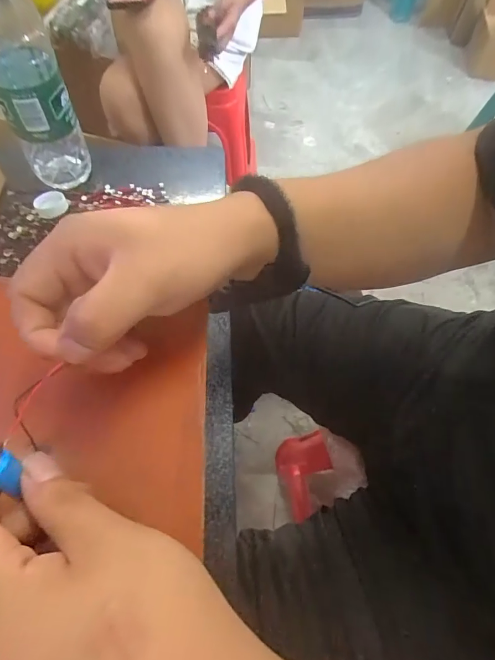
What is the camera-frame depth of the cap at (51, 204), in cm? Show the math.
Opposite edges: (33, 204), (69, 204)
Physical size across the view ≈ 3.9 cm
Apparent size = 69 - 33 = 36 px
Focal length ≈ 380 px
Depth = focal length * physical size / apparent size = 380 * 3.9 / 36 = 41.2 cm
